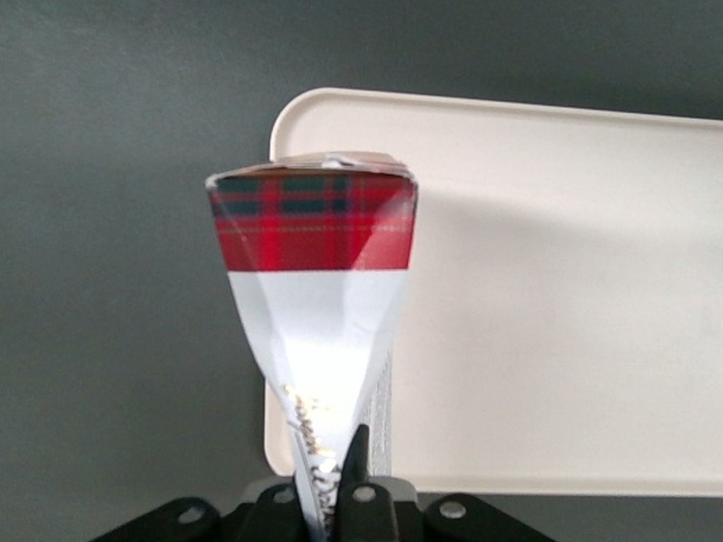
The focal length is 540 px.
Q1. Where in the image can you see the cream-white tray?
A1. (592, 311)

